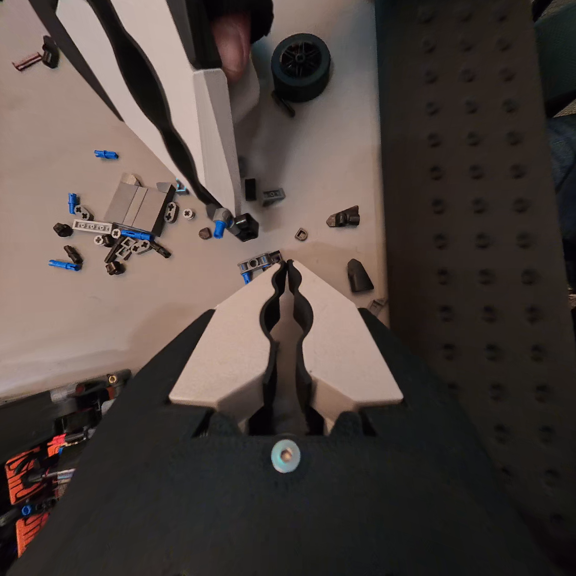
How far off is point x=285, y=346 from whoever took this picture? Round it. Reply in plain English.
7 in.
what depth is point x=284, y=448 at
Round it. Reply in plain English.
Close to 2 in.
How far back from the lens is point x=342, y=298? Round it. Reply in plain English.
Depth: 4 in.
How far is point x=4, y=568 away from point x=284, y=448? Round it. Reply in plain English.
It's about 8 in.
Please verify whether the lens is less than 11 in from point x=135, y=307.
Yes
